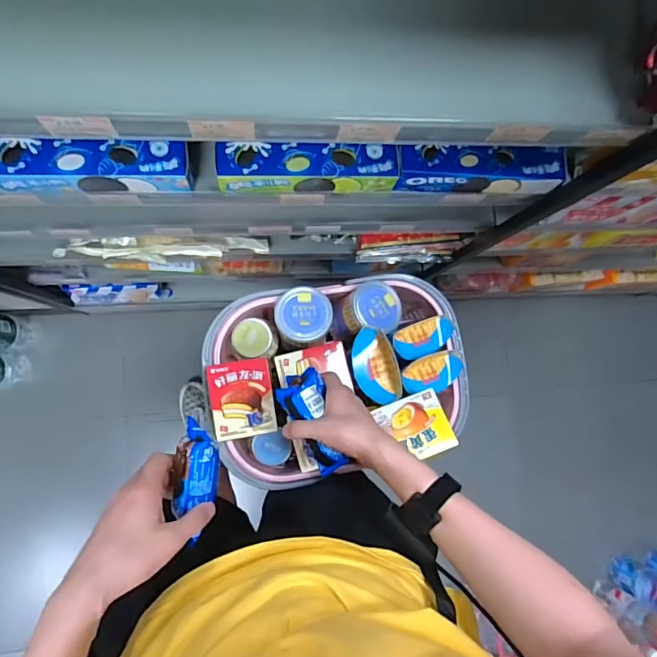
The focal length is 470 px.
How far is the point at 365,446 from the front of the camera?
20.46 inches

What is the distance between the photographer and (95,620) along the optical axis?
1.237ft

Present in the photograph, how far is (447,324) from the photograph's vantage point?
0.78 metres

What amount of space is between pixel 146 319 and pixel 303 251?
2.485 feet

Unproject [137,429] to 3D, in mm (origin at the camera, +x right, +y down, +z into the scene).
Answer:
(-640, 338, 1584)

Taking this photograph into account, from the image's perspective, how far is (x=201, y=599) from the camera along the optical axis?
1.405ft

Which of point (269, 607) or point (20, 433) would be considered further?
point (20, 433)

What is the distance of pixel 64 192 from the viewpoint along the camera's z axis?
54.9 centimetres

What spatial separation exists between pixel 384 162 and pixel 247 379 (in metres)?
0.34

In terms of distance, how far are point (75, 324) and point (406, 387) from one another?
3.707 feet

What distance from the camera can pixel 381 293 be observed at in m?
0.75

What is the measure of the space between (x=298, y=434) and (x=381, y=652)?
10.83 inches

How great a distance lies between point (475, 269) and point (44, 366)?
1.28 m

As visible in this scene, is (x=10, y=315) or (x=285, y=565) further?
(x=10, y=315)

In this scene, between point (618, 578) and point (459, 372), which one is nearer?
point (459, 372)

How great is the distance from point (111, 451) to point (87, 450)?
0.07m

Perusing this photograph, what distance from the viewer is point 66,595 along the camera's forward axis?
0.38m

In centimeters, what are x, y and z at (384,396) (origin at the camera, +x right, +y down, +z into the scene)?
(8.4, 10.2, 70.2)

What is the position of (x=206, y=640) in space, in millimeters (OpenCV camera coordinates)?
(-97, 249, 376)

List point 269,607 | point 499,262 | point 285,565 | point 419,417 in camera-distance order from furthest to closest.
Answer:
point 499,262 → point 419,417 → point 285,565 → point 269,607

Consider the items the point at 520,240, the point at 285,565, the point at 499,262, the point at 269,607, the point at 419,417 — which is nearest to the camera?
the point at 269,607

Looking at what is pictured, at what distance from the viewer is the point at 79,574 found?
1.278 ft

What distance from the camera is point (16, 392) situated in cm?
139.8
